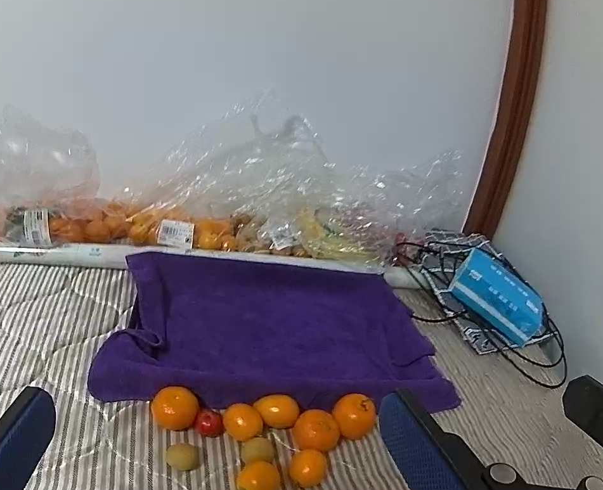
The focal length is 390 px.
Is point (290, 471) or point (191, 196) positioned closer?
point (290, 471)

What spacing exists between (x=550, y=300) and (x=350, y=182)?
0.452 m

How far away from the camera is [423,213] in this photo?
27.83 inches

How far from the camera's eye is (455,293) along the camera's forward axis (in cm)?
57.1

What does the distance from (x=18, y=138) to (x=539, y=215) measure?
85.8 cm

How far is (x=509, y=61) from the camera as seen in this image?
0.675 meters

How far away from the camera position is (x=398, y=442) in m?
0.100

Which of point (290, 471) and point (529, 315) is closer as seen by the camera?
point (290, 471)

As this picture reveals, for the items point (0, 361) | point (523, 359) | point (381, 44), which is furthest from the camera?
point (381, 44)

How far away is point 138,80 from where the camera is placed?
516 millimetres

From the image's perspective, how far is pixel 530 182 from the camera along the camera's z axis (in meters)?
0.707

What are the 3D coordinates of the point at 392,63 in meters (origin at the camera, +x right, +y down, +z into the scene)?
(0.173, -0.318, 0.624)

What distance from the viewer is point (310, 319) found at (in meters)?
0.486

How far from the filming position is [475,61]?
0.664 meters

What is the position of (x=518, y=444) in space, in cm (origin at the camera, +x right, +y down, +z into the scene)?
(27.6, 22.3, 37.2)

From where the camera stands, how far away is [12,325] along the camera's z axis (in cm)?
34.6

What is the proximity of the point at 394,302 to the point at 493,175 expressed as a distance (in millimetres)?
453

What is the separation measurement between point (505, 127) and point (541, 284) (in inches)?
12.69

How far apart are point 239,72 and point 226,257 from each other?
29.0cm

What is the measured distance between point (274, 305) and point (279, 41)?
0.401 m

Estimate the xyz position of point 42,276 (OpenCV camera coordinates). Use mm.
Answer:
(-340, 37, 431)

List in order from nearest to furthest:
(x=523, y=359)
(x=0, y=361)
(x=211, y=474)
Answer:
(x=211, y=474) < (x=0, y=361) < (x=523, y=359)
